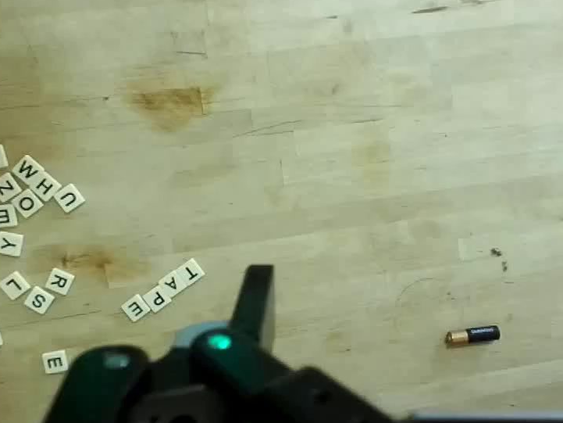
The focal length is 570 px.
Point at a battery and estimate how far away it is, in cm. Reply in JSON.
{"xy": [482, 334], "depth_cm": 54.9}
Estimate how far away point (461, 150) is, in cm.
53.2
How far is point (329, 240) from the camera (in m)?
0.527
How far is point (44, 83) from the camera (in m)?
0.476
